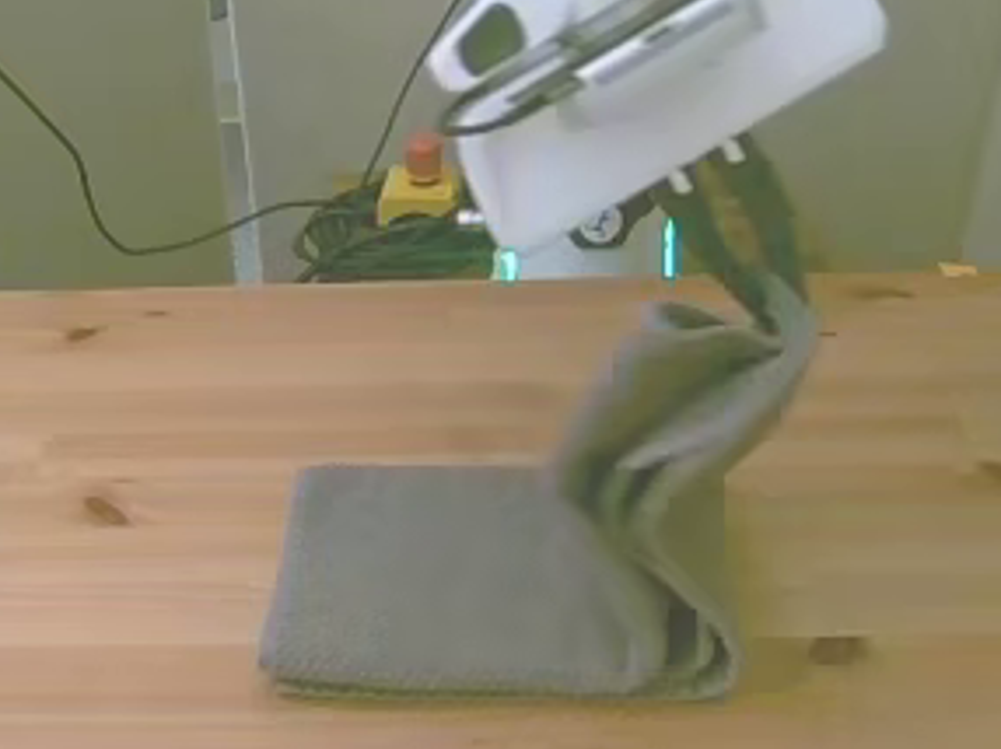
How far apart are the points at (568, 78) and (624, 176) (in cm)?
5.2
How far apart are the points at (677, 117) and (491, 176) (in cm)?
8.8
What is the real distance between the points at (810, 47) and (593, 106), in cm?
9.9
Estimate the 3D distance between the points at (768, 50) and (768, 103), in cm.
2.3
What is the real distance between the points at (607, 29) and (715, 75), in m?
0.056
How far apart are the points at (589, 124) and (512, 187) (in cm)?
4.4
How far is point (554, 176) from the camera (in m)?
0.628
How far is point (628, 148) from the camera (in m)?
0.625
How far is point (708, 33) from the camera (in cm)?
61.5
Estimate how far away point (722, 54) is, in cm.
61.5
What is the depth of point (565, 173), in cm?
62.8
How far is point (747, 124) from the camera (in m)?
0.625
